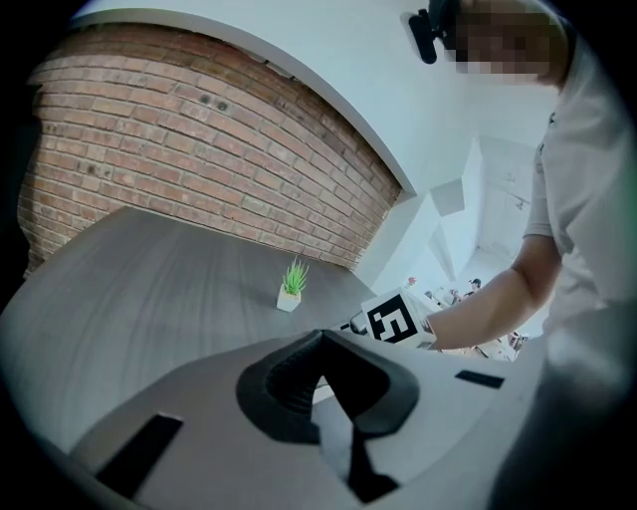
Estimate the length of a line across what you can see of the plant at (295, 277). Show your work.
Actual size ≈ 7.7 cm
Edges: (288, 293), (302, 265)
Apparent size = sqrt((302 - 288)^2 + (293 - 265)^2) = 31 px
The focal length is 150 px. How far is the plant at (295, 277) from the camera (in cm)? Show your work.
Distance from the camera = focal length * actual size / apparent size = 150 * 7.7 / 31 = 37.3 cm
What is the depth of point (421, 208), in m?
0.850
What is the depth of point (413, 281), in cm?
160.6
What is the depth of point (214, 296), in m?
0.276
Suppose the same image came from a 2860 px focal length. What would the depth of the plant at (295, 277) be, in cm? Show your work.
Distance from the camera = focal length * actual size / apparent size = 2860 * 7.7 / 31 = 710.4 cm
